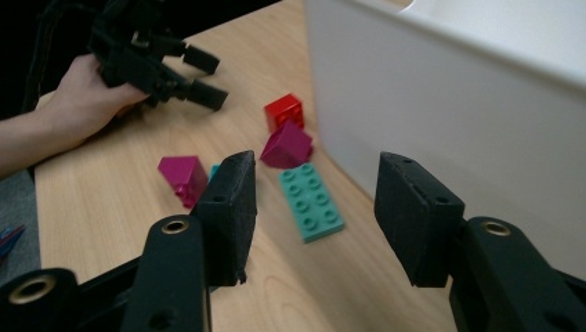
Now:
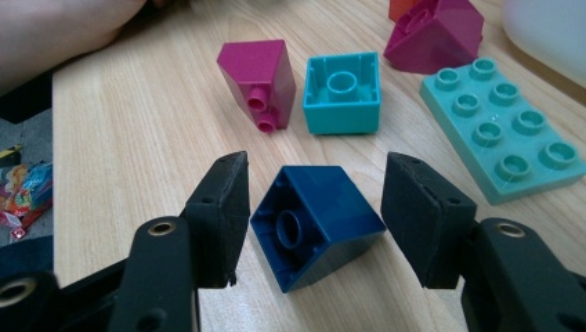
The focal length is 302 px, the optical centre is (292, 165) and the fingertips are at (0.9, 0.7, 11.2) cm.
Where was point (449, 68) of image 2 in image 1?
[290, 168]
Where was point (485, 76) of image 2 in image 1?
[305, 174]
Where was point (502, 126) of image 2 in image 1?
[309, 202]
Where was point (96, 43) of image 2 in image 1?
[70, 145]
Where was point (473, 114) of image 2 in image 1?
[297, 195]
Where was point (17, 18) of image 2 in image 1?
[18, 137]
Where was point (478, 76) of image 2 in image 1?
[303, 174]
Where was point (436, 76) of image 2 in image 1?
[282, 173]
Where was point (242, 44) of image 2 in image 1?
[173, 158]
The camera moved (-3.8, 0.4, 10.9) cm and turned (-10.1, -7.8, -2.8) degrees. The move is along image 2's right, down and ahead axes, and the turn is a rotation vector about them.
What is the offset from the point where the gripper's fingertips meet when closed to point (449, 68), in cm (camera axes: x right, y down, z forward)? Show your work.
Match in image 1: (290, 168)
Lens distortion: small
Without the rotation = (290, 168) rotated by (10.1, 7.8, 2.8) degrees = (333, 115)
Parallax in x = 333 - 449 = -116 px
Pixels from centre = 333 - 292 = 41 px
Depth = (focal length × move right - pixels from centre × move ahead) / parallax = (302 × (-3.8) - 41 × 10.9) / (-116) = (-1147.6 - 446.9) / (-116) = -1594.5 / (-116) = 13.7 cm
Right of the camera = (x - centre x) × depth / focal length = (449 - 292) × 13.7 / 302 = 7.1 cm
Down from the camera = (y - centre y) × depth / focal length = (68 - 165) × 13.7 / 302 = -4.4 cm
Offset = (right, down, depth) - fingertips = (7.1, -4.4, 13.7) - (0.9, 0.7, 11.2) = (6.2, -5.1, 2.5) cm
Between the fingers? no
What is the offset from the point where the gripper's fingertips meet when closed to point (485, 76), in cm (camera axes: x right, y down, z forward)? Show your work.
Match in image 1: (305, 174)
Lens distortion: small
Without the rotation = (305, 174) rotated by (10.1, 7.8, 2.8) degrees = (348, 122)
Parallax in x = 348 - 485 = -137 px
Pixels from centre = 348 - 292 = 56 px
Depth = (focal length × move right - pixels from centre × move ahead) / parallax = (302 × (-3.8) - 56 × 10.9) / (-137) = (-1147.6 - 610.4) / (-137) = -1758 / (-137) = 12.8 cm
Right of the camera = (x - centre x) × depth / focal length = (485 - 292) × 12.8 / 302 = 8.2 cm
Down from the camera = (y - centre y) × depth / focal length = (76 - 165) × 12.8 / 302 = -3.8 cm
Offset = (right, down, depth) - fingertips = (8.2, -3.8, 12.8) - (0.9, 0.7, 11.2) = (7.3, -4.5, 1.6) cm
Between the fingers? no
